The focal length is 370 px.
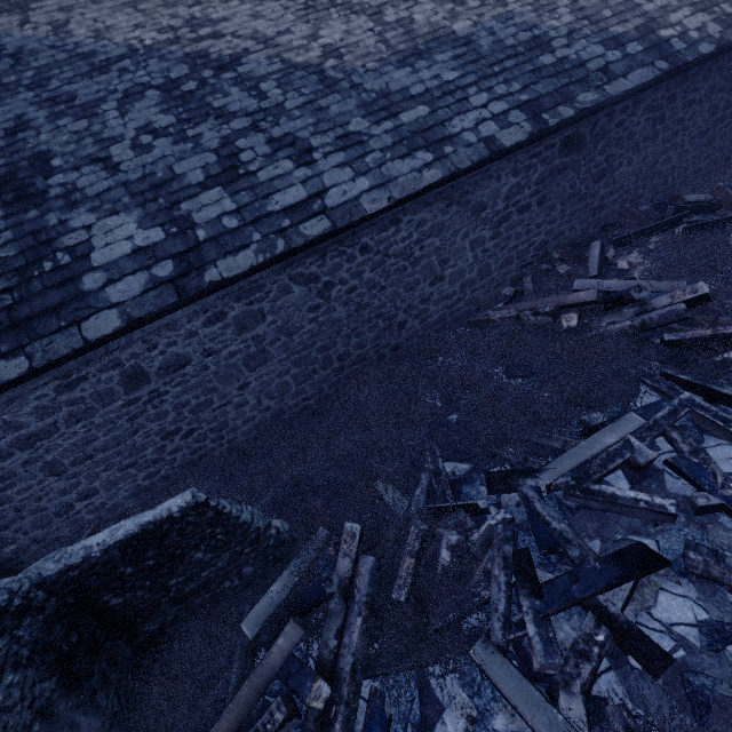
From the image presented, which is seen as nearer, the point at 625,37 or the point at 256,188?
the point at 256,188

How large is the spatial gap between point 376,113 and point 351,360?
4116 millimetres

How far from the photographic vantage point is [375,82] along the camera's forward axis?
625cm

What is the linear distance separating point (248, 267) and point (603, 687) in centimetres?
552

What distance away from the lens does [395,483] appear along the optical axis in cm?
461

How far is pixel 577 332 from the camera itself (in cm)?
561

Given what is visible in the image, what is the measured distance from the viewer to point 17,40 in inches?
239

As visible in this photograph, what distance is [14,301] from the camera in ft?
15.3

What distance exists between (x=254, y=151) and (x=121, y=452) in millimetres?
4974

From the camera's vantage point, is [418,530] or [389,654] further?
[418,530]

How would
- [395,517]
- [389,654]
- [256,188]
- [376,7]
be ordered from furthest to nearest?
[376,7], [256,188], [395,517], [389,654]

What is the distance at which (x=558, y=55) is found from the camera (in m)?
6.74

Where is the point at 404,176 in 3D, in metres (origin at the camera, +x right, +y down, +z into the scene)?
(0.59, -2.92, 5.64)

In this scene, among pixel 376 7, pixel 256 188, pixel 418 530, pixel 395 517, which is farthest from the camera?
pixel 376 7

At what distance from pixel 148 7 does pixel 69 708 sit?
986cm

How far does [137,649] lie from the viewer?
374cm

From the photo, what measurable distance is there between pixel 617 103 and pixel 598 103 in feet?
1.74

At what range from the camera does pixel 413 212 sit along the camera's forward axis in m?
5.92

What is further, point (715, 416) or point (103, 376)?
point (103, 376)

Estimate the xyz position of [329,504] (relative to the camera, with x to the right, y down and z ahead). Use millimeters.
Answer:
(-440, 1698, 4473)

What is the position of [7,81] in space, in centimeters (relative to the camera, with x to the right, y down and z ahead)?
(-566, -449, 578)

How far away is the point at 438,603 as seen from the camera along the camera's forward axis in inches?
124

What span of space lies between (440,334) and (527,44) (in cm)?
563
